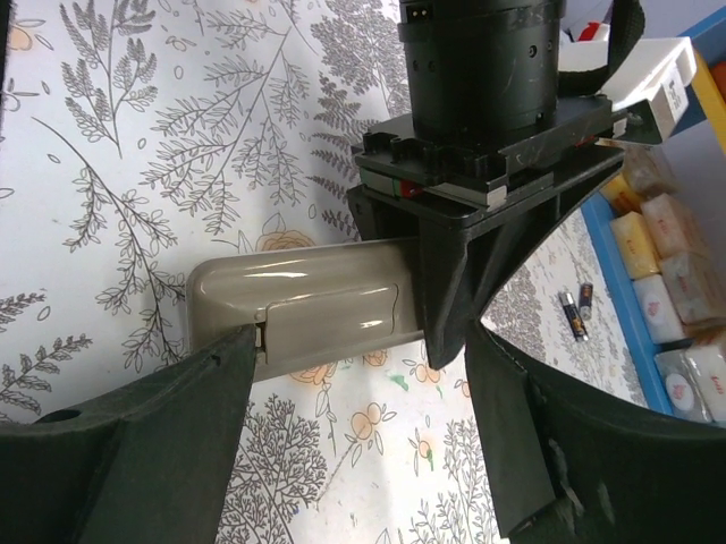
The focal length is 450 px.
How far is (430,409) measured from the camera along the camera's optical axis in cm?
23.8

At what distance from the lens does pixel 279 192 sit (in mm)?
222

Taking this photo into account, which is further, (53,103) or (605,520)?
(53,103)

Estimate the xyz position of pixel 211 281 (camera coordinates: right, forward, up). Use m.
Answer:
(-0.047, 0.139, -0.001)

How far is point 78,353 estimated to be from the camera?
0.14 m

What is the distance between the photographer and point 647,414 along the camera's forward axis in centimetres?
7.7

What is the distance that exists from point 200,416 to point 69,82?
152 millimetres

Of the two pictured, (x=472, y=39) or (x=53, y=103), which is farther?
(x=53, y=103)

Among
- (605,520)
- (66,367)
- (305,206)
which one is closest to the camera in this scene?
(605,520)

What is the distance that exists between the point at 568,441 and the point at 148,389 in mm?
80

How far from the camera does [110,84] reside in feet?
0.60

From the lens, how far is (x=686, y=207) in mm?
526

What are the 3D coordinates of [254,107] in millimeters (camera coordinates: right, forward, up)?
(-56, 230, 88)

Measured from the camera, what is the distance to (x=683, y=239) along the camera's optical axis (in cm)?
46.2

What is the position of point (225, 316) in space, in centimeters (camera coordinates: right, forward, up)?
(-4.3, 14.0, -1.3)

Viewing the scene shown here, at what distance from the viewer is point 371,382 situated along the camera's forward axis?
219 mm

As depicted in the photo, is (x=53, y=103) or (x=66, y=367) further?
(x=53, y=103)

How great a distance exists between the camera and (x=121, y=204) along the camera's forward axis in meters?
0.17

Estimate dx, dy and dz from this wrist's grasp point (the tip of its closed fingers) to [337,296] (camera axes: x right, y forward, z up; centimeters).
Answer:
(-0.8, 1.2, 1.2)

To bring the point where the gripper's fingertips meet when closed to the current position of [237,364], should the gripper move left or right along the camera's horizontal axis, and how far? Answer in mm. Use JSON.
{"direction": "left", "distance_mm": 35}

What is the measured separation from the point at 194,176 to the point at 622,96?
179mm

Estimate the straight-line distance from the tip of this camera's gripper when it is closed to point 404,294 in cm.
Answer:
3.8

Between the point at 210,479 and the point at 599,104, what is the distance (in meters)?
0.18

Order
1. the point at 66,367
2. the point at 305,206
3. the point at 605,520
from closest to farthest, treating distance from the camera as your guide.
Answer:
the point at 605,520, the point at 66,367, the point at 305,206

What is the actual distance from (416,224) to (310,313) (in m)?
0.07

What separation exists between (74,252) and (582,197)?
0.644ft

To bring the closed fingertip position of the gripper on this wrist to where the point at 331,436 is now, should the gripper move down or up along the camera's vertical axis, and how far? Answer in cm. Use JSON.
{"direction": "down", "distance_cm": 5.1}
